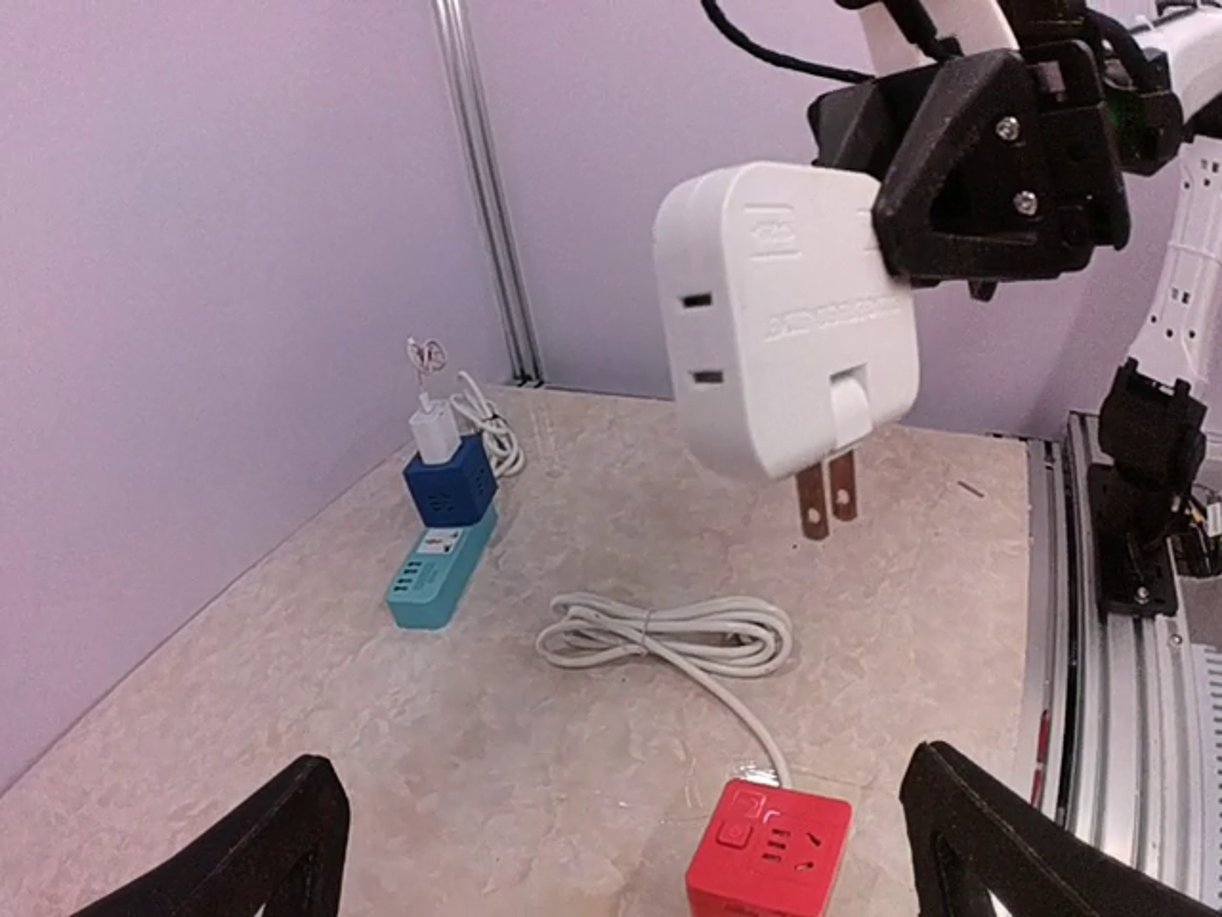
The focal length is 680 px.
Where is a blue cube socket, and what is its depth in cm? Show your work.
Pixel: (451, 491)
Opposite edges: (415, 502), (492, 471)
Size in the image = sqrt((492 - 415)^2 + (502 - 471)^2) = 83 px
Actual size: about 7.5 cm
Distance = focal length * actual size / size in the image = 680 * 7.5 / 83 = 61.4 cm
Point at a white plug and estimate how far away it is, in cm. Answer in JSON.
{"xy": [787, 316], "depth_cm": 11.0}
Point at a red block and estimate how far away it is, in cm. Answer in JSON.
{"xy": [770, 851], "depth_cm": 24.3}
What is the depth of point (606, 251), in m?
0.846
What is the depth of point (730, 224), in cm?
10.1
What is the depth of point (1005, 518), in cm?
52.0
